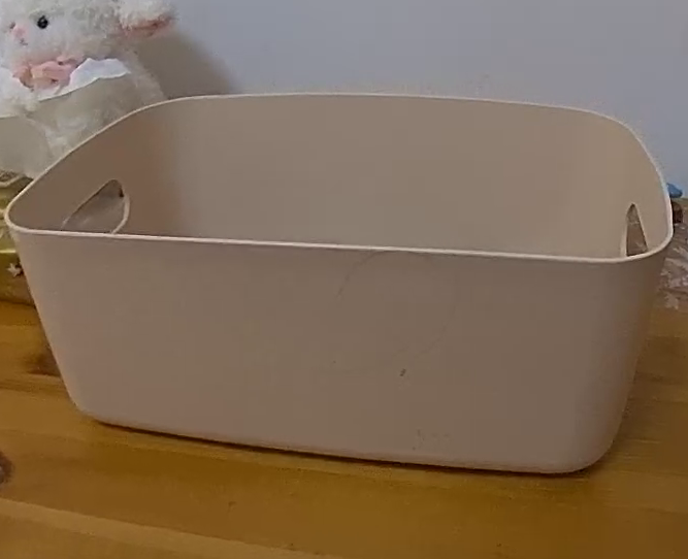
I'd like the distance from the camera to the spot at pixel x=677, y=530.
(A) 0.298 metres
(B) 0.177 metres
(A) 0.298 metres

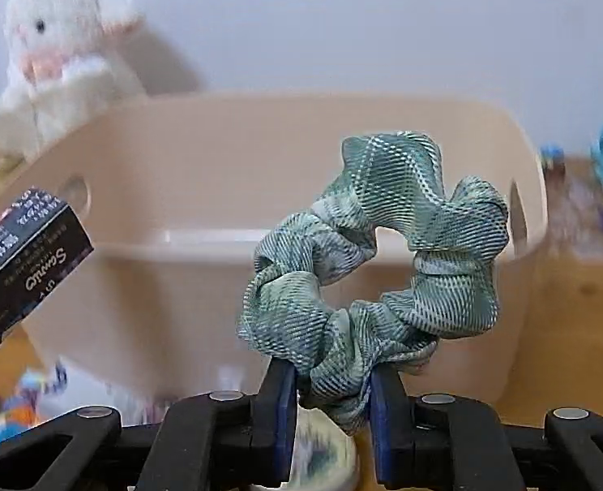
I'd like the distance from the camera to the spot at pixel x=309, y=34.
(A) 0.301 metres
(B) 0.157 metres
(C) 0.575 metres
(C) 0.575 metres

